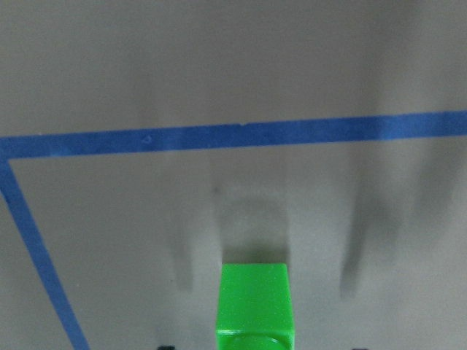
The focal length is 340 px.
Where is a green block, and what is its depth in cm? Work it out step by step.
Location: (255, 315)
Endpoints: (218, 306), (291, 306)
Apparent size = 291 - 218 = 73 px
Actual size ≈ 3.1 cm
Depth = focal length · actual size / apparent size = 340 · 3.1 / 73 = 14.4 cm
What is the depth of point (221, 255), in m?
0.166
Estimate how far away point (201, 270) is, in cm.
17.1
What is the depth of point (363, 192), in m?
0.146
